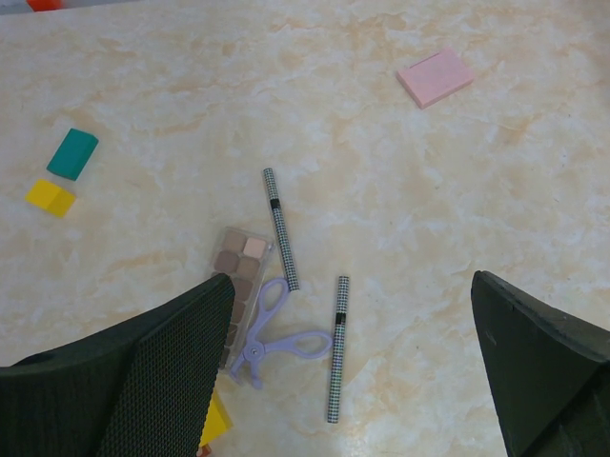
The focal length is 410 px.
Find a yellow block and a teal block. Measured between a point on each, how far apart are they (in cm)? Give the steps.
Yellow block: at (46, 195), depth ~ 38.4 cm
Teal block: at (79, 143), depth ~ 41.5 cm
Difference in the image plane ~ 5.7 cm
Depth difference = 41.5 - 38.4 = 3.1 cm
Total distance = sqrt(difference in the image plane**2 + depth difference**2) = sqrt(5.7**2 + 3.1**2) = 6.5 cm
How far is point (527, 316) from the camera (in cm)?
10.1
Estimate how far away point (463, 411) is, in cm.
36.7
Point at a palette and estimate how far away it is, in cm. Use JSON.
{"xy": [242, 247], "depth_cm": 40.2}
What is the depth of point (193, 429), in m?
0.110
